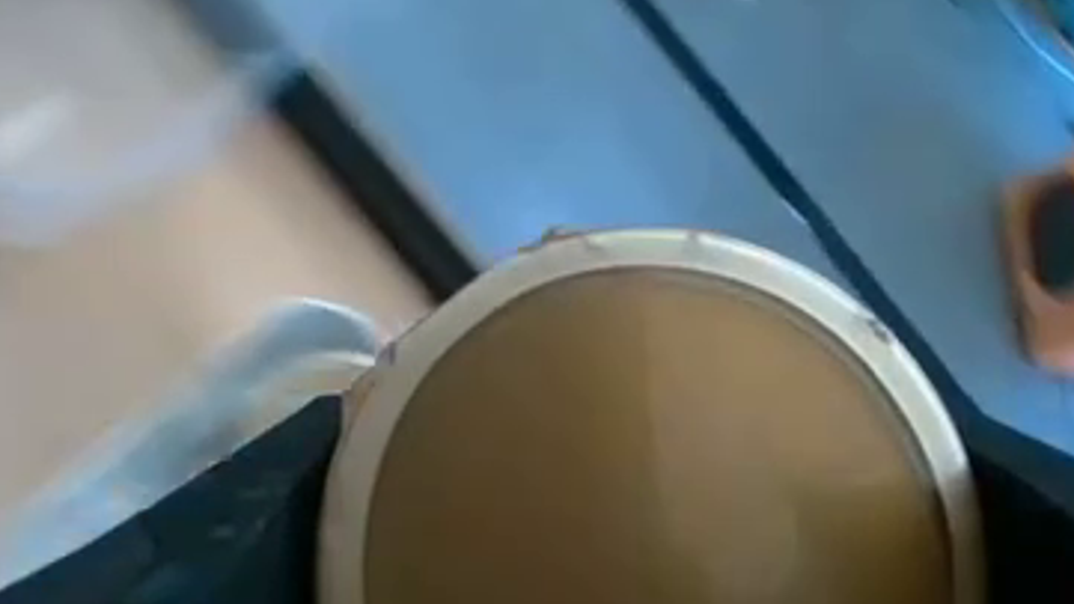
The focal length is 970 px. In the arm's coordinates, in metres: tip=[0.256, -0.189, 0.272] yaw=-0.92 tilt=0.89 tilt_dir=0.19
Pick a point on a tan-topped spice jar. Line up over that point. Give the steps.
Tan-topped spice jar: pixel (650, 528)
Spot straight below the gripper: (635, 447)
Error right in the picture: about -0.011 m
Error up in the picture: about -0.013 m
Picture right, in the arm's axes = (cos(yaw), sin(yaw)) = (cos(-0.92), sin(-0.92)) = (0.606, -0.796)
Picture up, in the arm's axes = (-sin(yaw), cos(yaw)) = (0.796, 0.606)
Move = error right * picture right + error up * picture up = -0.011 * (0.606, -0.796) + (-0.013) * (0.796, 0.606) = (-0.017, 0.001) m
Target = tip + move = (0.256, -0.189) + (-0.017, 0.001) = (0.239, -0.188) m
Distance to move = sqrt((-0.017)^2 + 0.001^2) = 0.017 m
Lined up already (within 0.02 m)? 0.017 < 0.02, so yes
